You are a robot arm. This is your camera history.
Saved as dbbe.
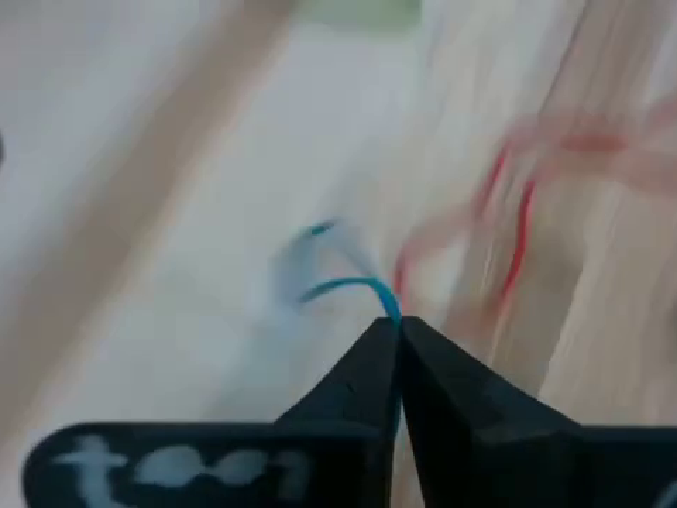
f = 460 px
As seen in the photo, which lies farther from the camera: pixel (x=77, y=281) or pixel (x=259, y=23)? Between pixel (x=77, y=281) and pixel (x=259, y=23), the greater distance from the camera belongs to pixel (x=259, y=23).
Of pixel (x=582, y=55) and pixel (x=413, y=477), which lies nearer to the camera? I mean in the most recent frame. Comparing pixel (x=582, y=55) with pixel (x=413, y=477), the nearer to the camera is pixel (x=413, y=477).
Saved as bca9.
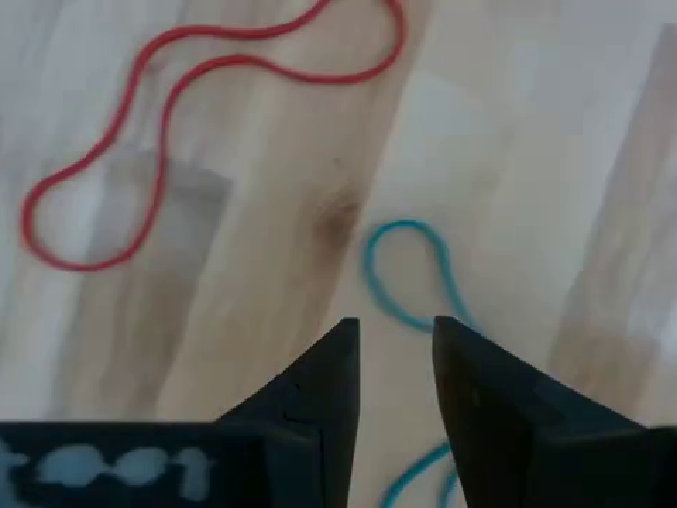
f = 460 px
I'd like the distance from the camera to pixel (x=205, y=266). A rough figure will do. Pixel (x=205, y=266) sits 15 cm from the camera.
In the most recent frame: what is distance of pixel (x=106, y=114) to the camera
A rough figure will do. The depth of pixel (x=106, y=114) is 15 cm.
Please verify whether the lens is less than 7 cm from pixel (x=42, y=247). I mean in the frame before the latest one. no
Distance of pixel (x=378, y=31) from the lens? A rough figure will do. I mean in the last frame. Pixel (x=378, y=31) sits 16 cm from the camera.
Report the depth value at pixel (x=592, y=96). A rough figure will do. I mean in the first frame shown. From where the picture was taken, pixel (x=592, y=96) is about 17 cm away.
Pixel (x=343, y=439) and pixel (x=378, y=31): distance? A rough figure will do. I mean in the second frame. Pixel (x=378, y=31) lies at a distance from pixel (x=343, y=439) of about 14 cm.
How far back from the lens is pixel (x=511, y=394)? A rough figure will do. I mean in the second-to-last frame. The camera sees pixel (x=511, y=394) at a depth of 7 cm.
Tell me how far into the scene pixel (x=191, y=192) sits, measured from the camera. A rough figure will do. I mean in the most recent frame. The distance between the camera and pixel (x=191, y=192) comes out to 15 cm.
